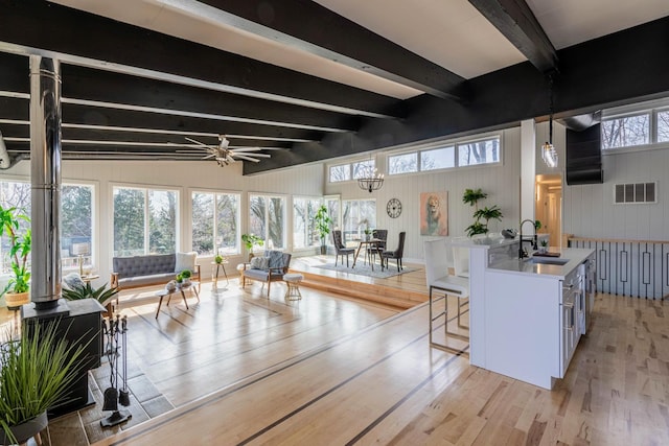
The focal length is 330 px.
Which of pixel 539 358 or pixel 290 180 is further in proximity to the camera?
pixel 290 180

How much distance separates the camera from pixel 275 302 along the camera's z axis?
6.09m

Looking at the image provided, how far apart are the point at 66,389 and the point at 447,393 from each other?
292 cm

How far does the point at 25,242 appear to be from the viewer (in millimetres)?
5301

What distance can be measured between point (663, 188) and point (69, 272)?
35.9 feet

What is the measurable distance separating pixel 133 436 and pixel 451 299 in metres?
4.40

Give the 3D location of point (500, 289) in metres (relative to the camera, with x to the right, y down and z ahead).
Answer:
(1.41, 0.57, 2.78)

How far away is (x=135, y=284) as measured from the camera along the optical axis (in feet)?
20.3

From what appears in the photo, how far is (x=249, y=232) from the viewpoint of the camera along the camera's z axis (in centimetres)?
921

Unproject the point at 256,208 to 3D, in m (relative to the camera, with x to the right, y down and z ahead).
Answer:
(-2.26, -0.42, 9.48)

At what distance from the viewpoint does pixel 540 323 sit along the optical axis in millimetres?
2541

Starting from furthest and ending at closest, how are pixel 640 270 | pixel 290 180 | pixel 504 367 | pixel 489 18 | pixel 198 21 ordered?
1. pixel 290 180
2. pixel 640 270
3. pixel 504 367
4. pixel 198 21
5. pixel 489 18

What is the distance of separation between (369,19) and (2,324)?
6409 mm

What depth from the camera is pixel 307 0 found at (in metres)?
2.05

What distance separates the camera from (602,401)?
234 cm

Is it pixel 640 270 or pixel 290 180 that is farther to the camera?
pixel 290 180

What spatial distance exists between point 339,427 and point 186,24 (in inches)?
116

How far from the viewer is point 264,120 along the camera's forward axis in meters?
3.94

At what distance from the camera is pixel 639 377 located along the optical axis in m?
2.67

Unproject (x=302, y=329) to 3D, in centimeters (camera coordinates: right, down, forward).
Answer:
(-45, 151, 461)

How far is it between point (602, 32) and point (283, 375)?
149 inches

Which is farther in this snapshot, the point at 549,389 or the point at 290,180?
the point at 290,180

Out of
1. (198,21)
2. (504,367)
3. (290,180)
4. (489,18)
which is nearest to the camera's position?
(489,18)
